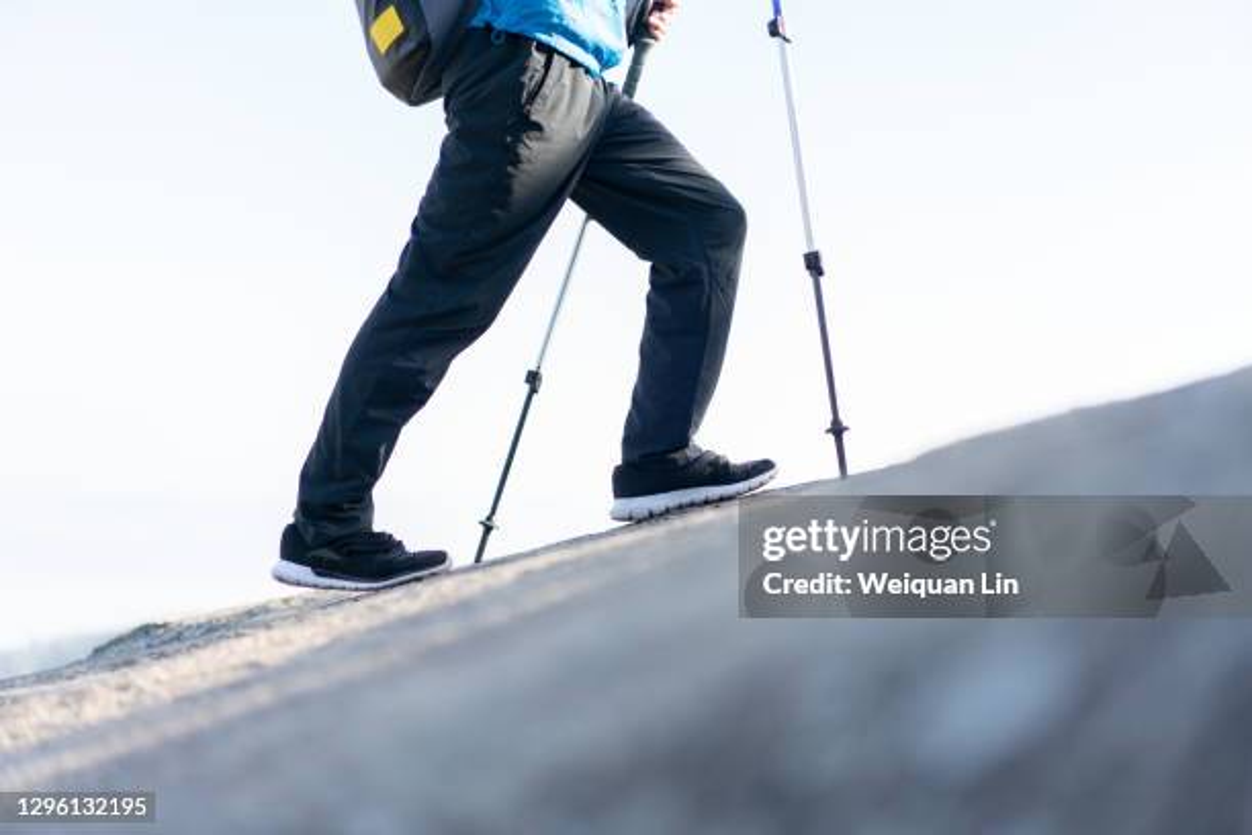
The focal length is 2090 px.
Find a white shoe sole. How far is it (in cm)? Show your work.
Location: (344, 584)
Edges: (271, 574), (446, 569)
Span in the image = sqrt((446 - 271)^2 + (574 - 569)^2) = 175 px
Real span: about 27.1 cm
Depth = focal length * real span / span in the image = 2090 * 27.1 / 175 = 323.7 cm
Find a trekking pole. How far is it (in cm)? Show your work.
Location: (557, 310)
Edges: (475, 563), (643, 19)
Span in the image = sqrt((643 - 475)^2 + (563 - 19)^2) = 569 px
Real span: about 103.8 cm
Depth = focal length * real span / span in the image = 2090 * 103.8 / 569 = 381.3 cm
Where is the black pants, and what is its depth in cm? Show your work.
Location: (494, 240)
Edges: (297, 522), (661, 125)
Span in the image = sqrt((661 - 297)^2 + (522 - 125)^2) = 539 px
Real span: about 81.9 cm
Depth = focal length * real span / span in the image = 2090 * 81.9 / 539 = 317.6 cm
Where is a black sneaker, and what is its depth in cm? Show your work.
Location: (352, 561)
Edges: (275, 563), (446, 563)
Span in the image = 446 - 275 = 171 px
Real span: about 26.4 cm
Depth = focal length * real span / span in the image = 2090 * 26.4 / 171 = 322.7 cm
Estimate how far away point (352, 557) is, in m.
3.20
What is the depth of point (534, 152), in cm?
312.9
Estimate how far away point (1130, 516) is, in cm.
189.1
